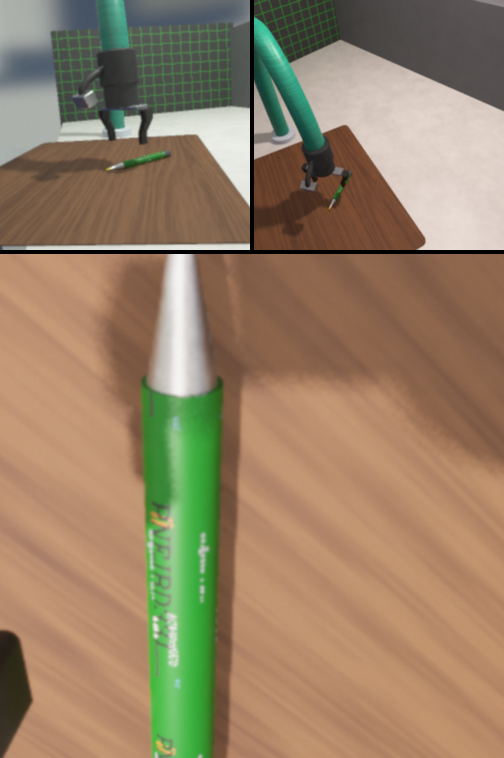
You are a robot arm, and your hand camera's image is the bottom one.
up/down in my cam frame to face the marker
Up
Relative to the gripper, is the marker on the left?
Yep
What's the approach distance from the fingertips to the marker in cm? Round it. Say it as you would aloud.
Three centimetres
